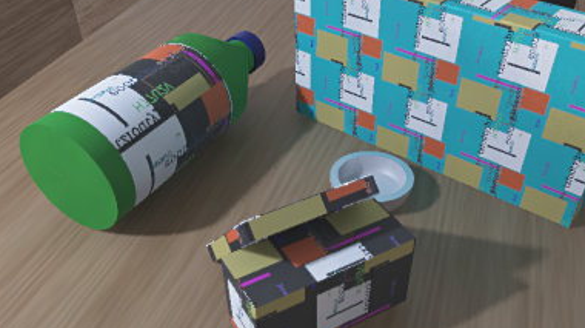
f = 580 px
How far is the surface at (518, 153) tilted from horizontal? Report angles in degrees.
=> 90
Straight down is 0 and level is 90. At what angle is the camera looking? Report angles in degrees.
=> 54
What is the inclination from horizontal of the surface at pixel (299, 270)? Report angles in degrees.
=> 0
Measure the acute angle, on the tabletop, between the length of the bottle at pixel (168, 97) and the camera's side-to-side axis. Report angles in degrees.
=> 60
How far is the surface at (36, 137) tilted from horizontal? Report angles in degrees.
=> 90
